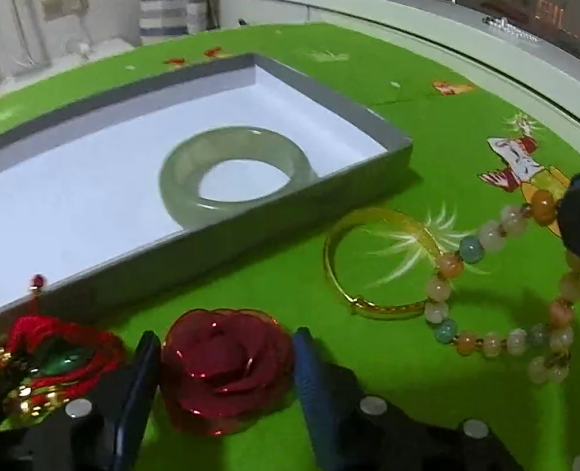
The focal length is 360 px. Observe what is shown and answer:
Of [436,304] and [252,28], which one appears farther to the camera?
[252,28]

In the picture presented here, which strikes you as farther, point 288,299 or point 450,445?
point 288,299

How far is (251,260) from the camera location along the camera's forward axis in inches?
6.21

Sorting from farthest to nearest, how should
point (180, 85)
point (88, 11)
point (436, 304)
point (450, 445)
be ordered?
point (88, 11), point (180, 85), point (436, 304), point (450, 445)

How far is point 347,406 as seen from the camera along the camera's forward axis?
7.9cm

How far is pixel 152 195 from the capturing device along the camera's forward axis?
0.183 m

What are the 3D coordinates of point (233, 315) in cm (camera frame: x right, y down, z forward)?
(-1.8, 2.6, 11.5)

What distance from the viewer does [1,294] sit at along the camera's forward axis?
129 millimetres

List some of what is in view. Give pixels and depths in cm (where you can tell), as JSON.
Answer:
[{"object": "gold bangle", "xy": [379, 266]}, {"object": "grey tray", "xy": [124, 271], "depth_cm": 11.7}, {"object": "green stone", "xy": [55, 361], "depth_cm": 10.9}, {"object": "red rose ornament", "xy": [228, 370], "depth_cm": 9.9}, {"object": "jade bangle", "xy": [237, 173]}]

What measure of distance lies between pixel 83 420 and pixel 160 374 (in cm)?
3.9

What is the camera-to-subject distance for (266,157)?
0.202 meters

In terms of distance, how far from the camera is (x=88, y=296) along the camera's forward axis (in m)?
0.113

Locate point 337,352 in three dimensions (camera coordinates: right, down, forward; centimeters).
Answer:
(1.9, 4.4, 13.0)

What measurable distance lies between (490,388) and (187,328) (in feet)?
0.397

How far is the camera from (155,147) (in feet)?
0.710

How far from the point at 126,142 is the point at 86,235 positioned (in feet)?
0.289

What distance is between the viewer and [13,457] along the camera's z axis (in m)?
0.049

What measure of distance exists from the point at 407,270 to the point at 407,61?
0.337 metres
